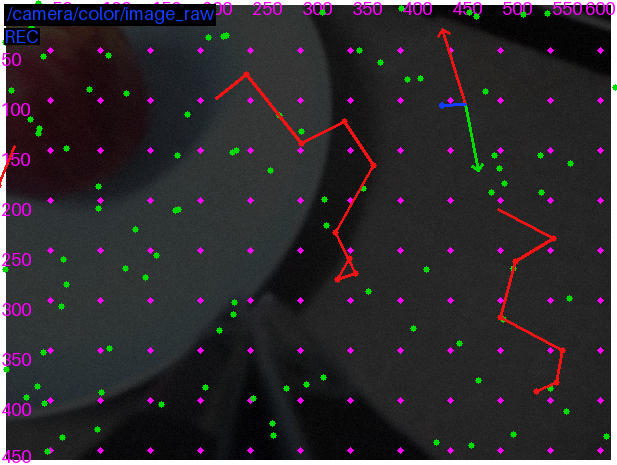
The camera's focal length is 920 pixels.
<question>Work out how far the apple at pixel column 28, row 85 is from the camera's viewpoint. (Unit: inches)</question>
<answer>10.6 in</answer>
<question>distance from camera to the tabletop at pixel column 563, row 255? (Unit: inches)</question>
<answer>11.4 in</answer>
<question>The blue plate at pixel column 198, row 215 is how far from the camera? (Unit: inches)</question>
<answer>12.2 in</answer>
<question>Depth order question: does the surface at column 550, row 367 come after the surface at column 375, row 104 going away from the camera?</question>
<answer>No</answer>
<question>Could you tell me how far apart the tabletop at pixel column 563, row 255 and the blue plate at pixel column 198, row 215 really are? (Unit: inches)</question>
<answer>4.6 in</answer>
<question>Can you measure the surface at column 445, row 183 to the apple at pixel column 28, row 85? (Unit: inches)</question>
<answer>5.4 in</answer>
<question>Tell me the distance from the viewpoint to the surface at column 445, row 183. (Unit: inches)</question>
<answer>12.1 in</answer>
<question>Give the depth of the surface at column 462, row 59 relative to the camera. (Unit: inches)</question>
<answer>12.9 in</answer>
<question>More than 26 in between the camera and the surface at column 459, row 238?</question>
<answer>No</answer>
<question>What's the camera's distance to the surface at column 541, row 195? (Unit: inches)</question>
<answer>11.8 in</answer>
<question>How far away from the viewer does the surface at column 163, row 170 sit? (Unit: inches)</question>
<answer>12.7 in</answer>
